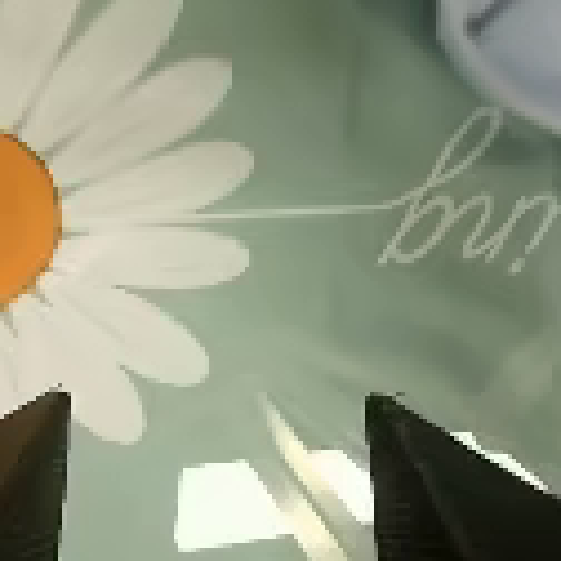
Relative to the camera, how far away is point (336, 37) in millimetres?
226

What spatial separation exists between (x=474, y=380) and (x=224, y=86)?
3.92 inches

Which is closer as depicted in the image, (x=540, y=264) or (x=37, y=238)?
(x=37, y=238)

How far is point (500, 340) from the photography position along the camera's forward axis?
0.873ft

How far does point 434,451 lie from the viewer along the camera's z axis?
10.2 cm

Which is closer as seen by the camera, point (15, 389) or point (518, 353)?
point (15, 389)

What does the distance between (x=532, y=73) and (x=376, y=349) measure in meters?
0.074

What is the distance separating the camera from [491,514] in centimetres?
8.8

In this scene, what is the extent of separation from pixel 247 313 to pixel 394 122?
53mm

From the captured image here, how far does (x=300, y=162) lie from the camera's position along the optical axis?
0.229 m

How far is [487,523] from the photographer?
8.6cm

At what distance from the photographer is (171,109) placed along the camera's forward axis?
0.213 m

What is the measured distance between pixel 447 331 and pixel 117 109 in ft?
0.323

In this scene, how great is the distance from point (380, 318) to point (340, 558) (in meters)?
0.061

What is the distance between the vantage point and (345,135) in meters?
0.232

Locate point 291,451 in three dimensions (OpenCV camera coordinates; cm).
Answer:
(0.3, 3.9, 24.6)

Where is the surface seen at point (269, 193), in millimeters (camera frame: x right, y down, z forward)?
(-2, -18, 227)

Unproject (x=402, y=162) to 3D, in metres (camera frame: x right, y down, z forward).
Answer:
(0.027, -0.026, 0.240)

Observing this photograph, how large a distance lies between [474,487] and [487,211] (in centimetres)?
16.7

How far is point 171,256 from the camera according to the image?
22.0 centimetres

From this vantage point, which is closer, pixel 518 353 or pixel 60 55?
pixel 60 55
